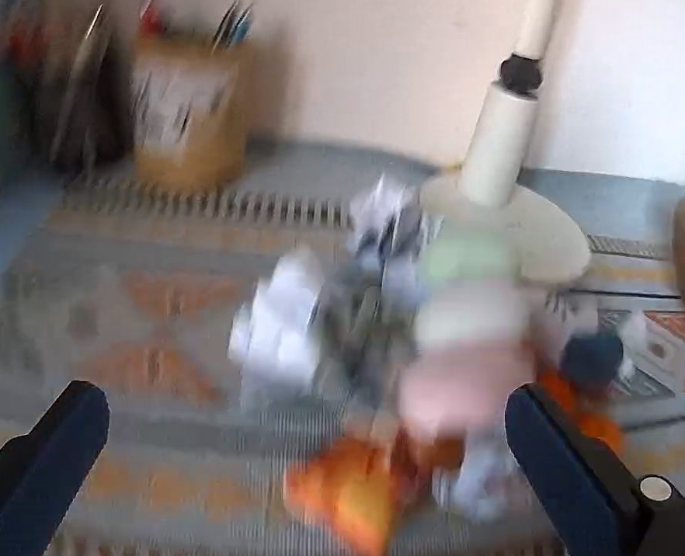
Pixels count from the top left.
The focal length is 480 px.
> I need to know which is nearer the camera, pixel <320, 205> or pixel <239, 380>.
pixel <239, 380>
> I need to know which is nearer the camera, pixel <147, 302> or pixel <387, 169>.
pixel <147, 302>
> I need to know which is nearer the camera, pixel <627, 30> or pixel <408, 479>.
pixel <408, 479>
> How far is pixel <239, 380> to pixel <408, 479>? Round it. Write numbers in words.
ten centimetres
> Work out how far pixel <193, 129> is from the camera's viewpoint. Round it. Write numbers in words.
thirty-two centimetres
> What's the 3D distance pixel <147, 302> to pixel <627, 30>? Round it. Write numbers in words.
forty-nine centimetres
